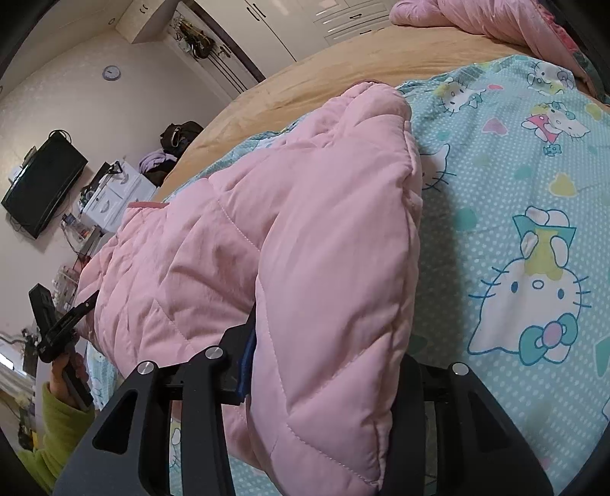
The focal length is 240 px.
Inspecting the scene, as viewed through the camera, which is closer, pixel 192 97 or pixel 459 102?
pixel 459 102

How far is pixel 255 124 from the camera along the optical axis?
0.533 m

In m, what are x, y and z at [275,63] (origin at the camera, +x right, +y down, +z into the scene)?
(-0.290, -1.958, 1.857)

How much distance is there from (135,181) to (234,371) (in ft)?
6.351

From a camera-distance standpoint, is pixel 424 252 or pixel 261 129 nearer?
pixel 424 252

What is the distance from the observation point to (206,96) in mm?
2501

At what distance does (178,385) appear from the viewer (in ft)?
0.198

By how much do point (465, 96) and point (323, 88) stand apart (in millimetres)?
344

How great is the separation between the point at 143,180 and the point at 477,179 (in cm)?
198.9

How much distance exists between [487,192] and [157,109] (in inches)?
114.31

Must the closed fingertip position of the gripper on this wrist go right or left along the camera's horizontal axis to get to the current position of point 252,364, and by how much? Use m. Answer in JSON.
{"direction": "left", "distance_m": 0.018}

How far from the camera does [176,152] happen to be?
1.828m

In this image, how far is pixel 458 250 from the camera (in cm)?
12.3

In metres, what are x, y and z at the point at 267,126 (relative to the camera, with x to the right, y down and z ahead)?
(-0.081, -0.277, 0.465)

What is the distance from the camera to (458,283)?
11.3 centimetres

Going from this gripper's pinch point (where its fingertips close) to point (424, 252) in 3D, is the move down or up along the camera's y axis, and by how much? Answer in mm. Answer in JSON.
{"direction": "up", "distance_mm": 35}

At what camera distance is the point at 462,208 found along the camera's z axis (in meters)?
0.135

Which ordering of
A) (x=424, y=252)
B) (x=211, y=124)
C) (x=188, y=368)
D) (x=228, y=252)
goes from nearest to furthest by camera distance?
(x=188, y=368), (x=228, y=252), (x=424, y=252), (x=211, y=124)

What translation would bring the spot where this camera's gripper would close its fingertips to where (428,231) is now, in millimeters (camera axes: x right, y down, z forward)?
(83, -49, 13)

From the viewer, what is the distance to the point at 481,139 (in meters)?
0.151

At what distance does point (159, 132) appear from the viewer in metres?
1.912

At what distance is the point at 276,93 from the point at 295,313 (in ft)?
2.788

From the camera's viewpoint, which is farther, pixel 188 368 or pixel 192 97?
pixel 192 97

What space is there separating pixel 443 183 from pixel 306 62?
3.948 feet

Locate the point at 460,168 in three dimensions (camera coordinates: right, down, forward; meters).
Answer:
(0.128, -0.067, 0.151)

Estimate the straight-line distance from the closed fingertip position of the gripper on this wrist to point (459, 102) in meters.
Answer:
0.291

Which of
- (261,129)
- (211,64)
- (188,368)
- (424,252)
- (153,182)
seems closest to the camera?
(188,368)
